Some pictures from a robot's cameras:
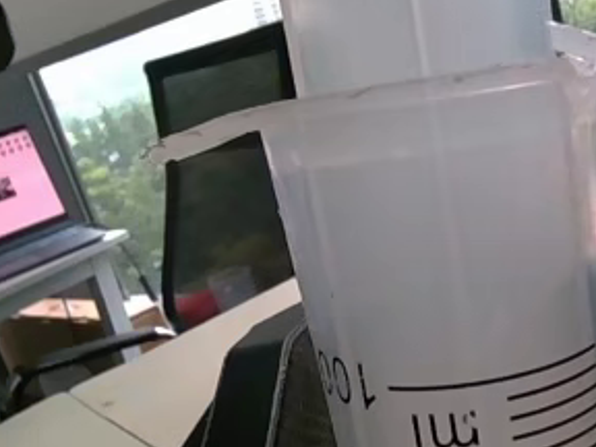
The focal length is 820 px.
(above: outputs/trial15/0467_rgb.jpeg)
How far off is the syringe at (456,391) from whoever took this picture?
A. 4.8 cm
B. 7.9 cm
B
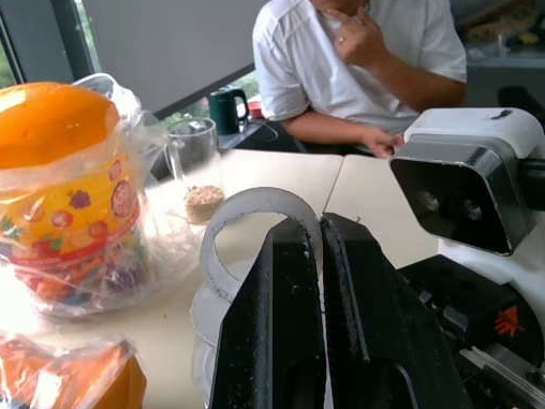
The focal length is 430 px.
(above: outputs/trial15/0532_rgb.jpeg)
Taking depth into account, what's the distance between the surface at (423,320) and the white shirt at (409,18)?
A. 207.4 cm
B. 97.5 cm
B
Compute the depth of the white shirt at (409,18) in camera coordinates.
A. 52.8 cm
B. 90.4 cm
B
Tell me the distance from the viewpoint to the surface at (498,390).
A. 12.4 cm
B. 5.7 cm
A
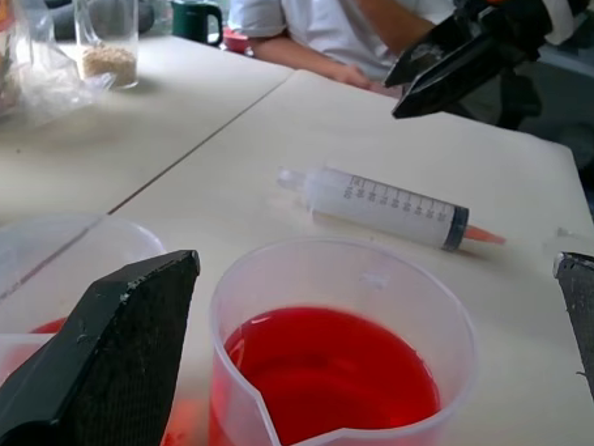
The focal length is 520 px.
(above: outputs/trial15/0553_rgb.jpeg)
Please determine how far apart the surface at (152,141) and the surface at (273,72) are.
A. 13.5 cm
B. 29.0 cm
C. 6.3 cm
B
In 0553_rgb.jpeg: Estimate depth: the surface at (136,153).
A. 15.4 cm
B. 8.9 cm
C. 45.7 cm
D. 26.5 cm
C
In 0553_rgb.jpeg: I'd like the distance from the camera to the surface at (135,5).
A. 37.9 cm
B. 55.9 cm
B
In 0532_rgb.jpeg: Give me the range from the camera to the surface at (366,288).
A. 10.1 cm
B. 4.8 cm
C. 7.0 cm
C
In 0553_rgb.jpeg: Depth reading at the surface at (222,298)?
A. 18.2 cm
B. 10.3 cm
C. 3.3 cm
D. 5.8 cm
A
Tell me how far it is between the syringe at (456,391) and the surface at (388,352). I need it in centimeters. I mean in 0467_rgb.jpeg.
0.8 cm
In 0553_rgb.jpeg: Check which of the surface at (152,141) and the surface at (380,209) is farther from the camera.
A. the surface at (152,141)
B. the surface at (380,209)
A
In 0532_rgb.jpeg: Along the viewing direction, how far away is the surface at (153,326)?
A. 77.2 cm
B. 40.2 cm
B
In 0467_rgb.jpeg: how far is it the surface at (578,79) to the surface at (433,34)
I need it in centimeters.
1.5 cm
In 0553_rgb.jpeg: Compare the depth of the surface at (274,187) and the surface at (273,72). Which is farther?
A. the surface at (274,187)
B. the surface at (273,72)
B
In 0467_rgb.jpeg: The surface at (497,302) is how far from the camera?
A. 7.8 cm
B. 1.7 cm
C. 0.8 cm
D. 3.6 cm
A
